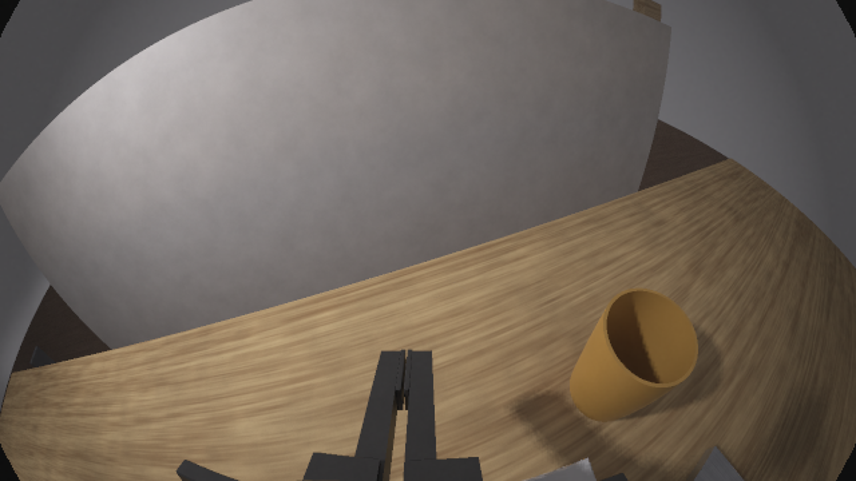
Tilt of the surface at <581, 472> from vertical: 89°
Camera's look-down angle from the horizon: 41°
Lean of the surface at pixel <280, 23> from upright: 0°
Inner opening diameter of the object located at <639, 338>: 6.0 centimetres
